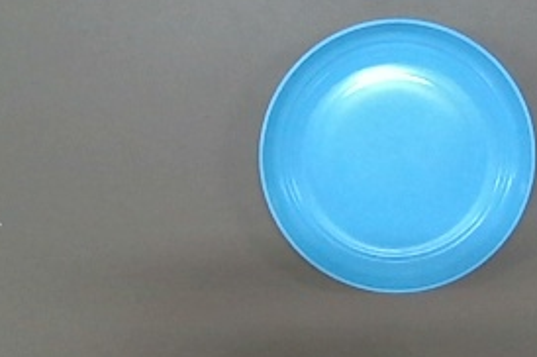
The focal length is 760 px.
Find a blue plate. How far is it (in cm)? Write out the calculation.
Pixel: (398, 138)
Edge pixels: (259, 155), (536, 155)
Span in pixels = 536 - 259 = 277 px
Actual span ≈ 19.8 cm
Depth = focal length · actual span / span in pixels = 760 · 19.8 / 277 = 54.3 cm
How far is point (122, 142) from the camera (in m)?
0.57
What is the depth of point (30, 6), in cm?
56.4
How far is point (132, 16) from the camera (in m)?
0.56
